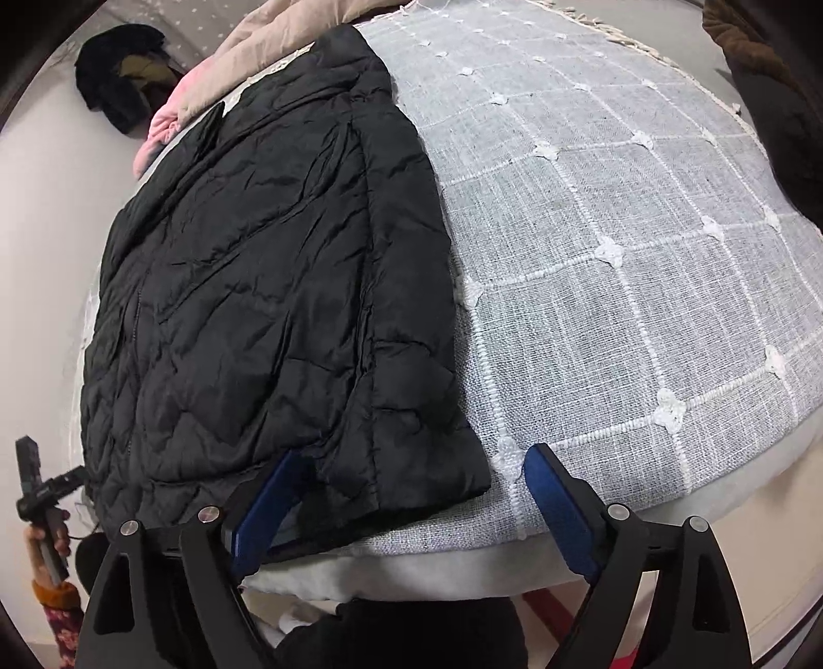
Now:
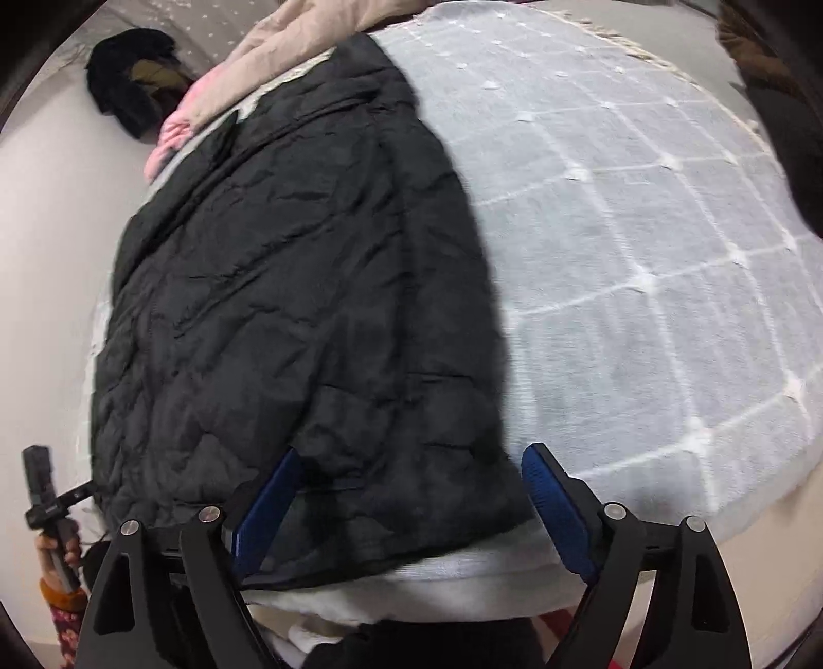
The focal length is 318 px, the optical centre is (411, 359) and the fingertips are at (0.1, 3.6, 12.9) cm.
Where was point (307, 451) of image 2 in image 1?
[273, 423]
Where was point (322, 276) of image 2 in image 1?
[291, 255]
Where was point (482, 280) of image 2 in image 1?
[446, 254]
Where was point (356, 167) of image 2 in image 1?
[328, 152]
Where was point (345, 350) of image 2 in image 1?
[307, 322]
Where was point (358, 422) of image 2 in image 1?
[319, 392]
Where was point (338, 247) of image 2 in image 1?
[307, 228]
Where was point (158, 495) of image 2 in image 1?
[142, 478]
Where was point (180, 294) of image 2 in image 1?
[164, 281]
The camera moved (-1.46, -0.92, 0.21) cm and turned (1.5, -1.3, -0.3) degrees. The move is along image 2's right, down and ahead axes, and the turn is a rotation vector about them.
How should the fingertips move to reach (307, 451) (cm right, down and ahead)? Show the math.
In image 1: (273, 423)
Lens distortion: too large to triangulate
Depth ≈ 13.5 cm
Right of the camera ≈ -4.7 cm
Down from the camera ≈ 4.2 cm
Offset = (right, down, depth) − fingertips = (-4.7, 4.2, 13.5) − (0.1, 3.6, 12.9) = (-4.8, 0.6, 0.6) cm
Would the fingertips close on that exact spot? maybe
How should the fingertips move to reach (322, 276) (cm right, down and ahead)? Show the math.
In image 1: (291, 255)
Lens distortion: too large to triangulate
Depth ≈ 15.6 cm
Right of the camera ≈ -4.6 cm
Down from the camera ≈ -4.3 cm
Offset = (right, down, depth) − fingertips = (-4.6, -4.3, 15.6) − (0.1, 3.6, 12.9) = (-4.7, -7.9, 2.7) cm
Would the fingertips close on that exact spot? no
